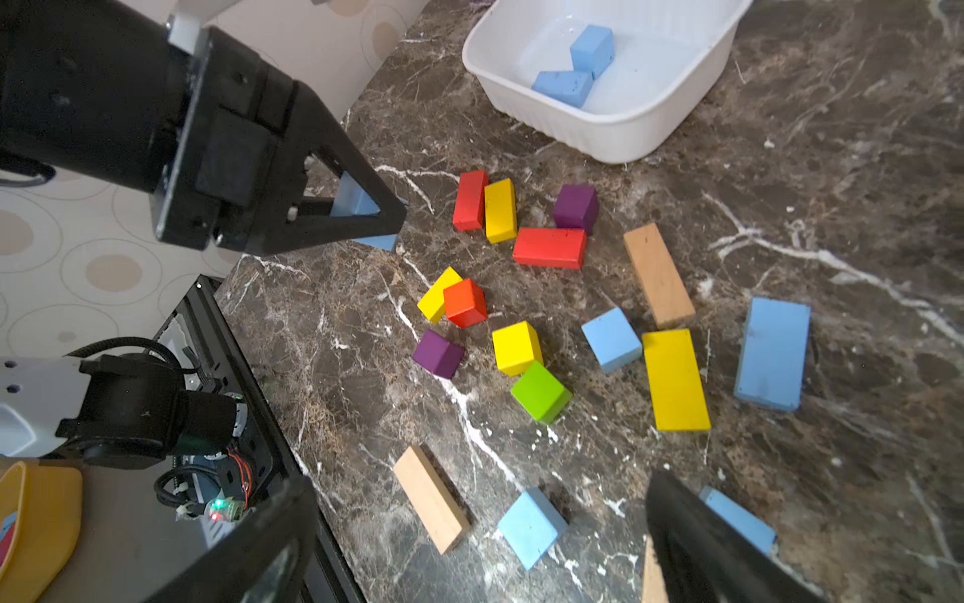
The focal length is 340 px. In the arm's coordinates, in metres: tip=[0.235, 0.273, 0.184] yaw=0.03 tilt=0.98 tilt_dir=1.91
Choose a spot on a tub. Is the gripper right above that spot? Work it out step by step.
Tub: pixel (625, 129)
Spot straight below the gripper: (585, 481)
Gap right in the image ≈ 0.070 m
Gap up in the image ≈ 0.229 m
Image right, in the arm's axes = (cos(yaw), sin(yaw)) = (cos(0.03), sin(0.03)) = (1.000, 0.030)
Image up, in the arm's axes = (-sin(yaw), cos(yaw)) = (-0.030, 1.000)
Move = gap right × image right + gap up × image up = 0.070 × (1.000, 0.030) + 0.229 × (-0.030, 1.000) = (0.063, 0.231) m
New position = tip + move = (0.235, 0.273) + (0.063, 0.231) = (0.298, 0.504) m
Length of the move = √(0.063² + 0.231²) = 0.239 m
Lined up (within 0.02 m)? 0.239 ≥ 0.02, so no
